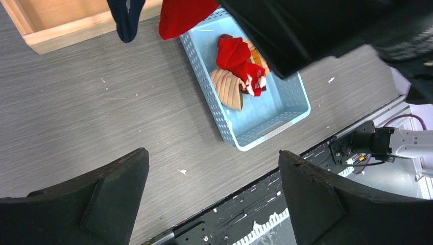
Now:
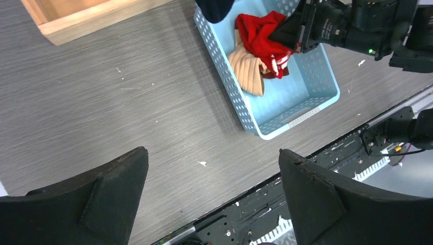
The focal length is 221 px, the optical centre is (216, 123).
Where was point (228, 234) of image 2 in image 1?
[205, 239]
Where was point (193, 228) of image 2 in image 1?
[172, 234]
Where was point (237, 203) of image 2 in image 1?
[214, 210]
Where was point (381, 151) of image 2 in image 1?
[347, 161]
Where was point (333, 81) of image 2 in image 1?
[305, 96]
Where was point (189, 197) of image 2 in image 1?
[169, 204]
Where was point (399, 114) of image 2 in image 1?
[363, 127]
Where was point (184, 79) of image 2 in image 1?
[167, 91]
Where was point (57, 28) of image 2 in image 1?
[43, 39]
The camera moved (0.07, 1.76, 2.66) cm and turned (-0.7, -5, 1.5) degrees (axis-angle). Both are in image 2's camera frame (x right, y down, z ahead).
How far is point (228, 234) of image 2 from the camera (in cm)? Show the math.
Match in image 1: (205, 239)
Lens distortion: small
Without the rotation = (205, 239) rotated by (0.7, 5, -1.5) degrees = (227, 236)
Shift in y = 236 − 234 = 2 px, too small to triangulate
Depth ≈ 46.9 cm
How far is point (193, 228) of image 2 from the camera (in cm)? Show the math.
Match in image 1: (172, 234)
Lens distortion: small
Without the rotation = (172, 234) rotated by (0.7, 5, -1.5) degrees = (195, 230)
Shift in x = 195 − 193 = 2 px, too small to triangulate
Depth ≈ 45.2 cm
